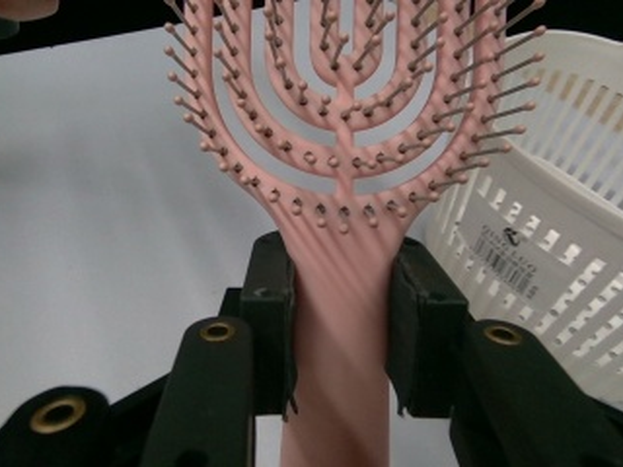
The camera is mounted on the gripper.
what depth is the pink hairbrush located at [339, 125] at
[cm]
around 7.2 cm

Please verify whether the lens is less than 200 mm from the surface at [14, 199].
nope

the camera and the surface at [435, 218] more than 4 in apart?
yep

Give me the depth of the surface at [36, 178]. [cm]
around 28.5 cm

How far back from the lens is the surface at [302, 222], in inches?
around 3.0 in

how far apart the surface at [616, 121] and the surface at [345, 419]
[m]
around 0.225 m

